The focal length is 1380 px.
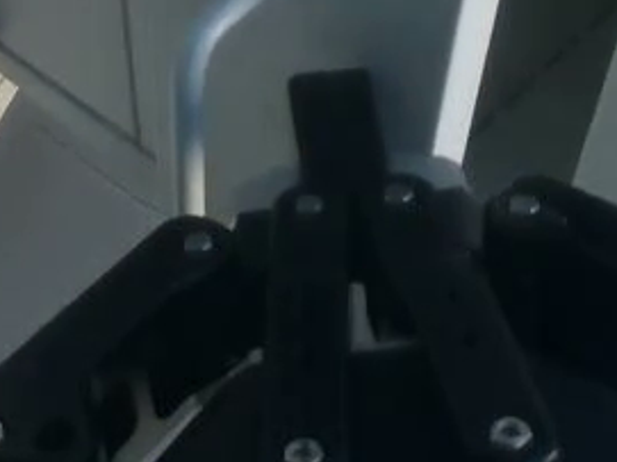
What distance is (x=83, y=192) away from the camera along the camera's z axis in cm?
137.6

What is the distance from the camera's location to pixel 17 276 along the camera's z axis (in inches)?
54.00

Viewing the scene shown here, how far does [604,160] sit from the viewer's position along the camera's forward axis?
315 millimetres

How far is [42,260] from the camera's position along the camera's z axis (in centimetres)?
136.7

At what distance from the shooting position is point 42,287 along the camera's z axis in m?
1.360

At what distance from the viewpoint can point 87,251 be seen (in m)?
1.354

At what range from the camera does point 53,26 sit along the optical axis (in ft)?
1.520

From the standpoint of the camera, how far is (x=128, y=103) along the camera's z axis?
1.501 ft

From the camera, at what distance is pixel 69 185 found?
1383 millimetres
